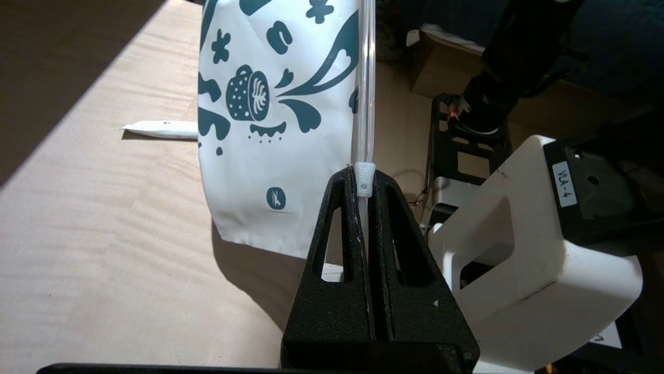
What's the depth to the spot at (331, 310)?

Maybe 7.5 cm.

What's the depth to the spot at (218, 132)?

Maybe 16.7 cm.

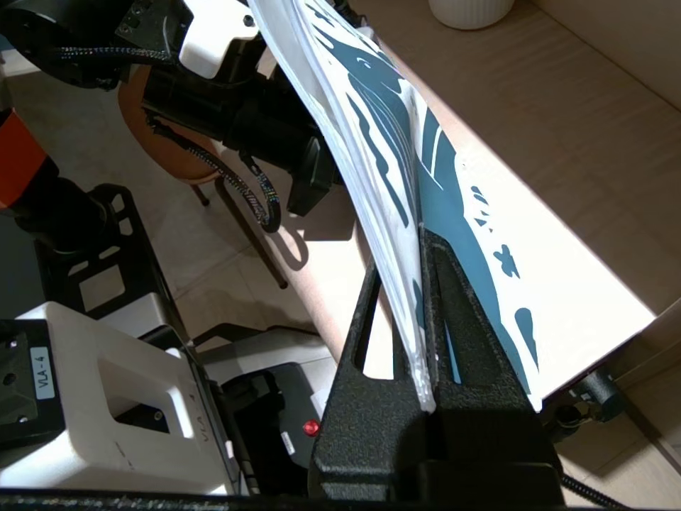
What's the depth to the spot at (663, 333)?

Maybe 28.4 cm.

What's the depth to the spot at (679, 59)?

Maybe 34.2 cm.

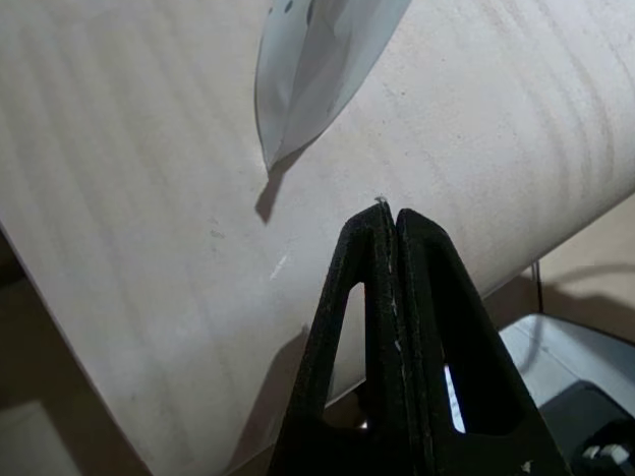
What's the depth to the spot at (203, 402)?

Maybe 17.1 cm.

What's the depth to the spot at (568, 275)?

Maybe 104.7 cm.

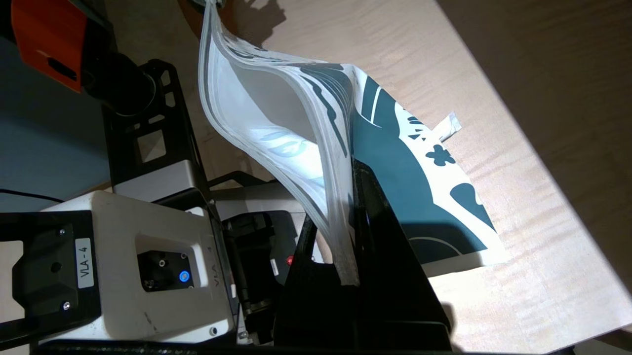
What's the depth to the spot at (58, 296)?

Maybe 24.1 cm.

What's the depth to the spot at (518, 207)?

Maybe 26.9 cm.

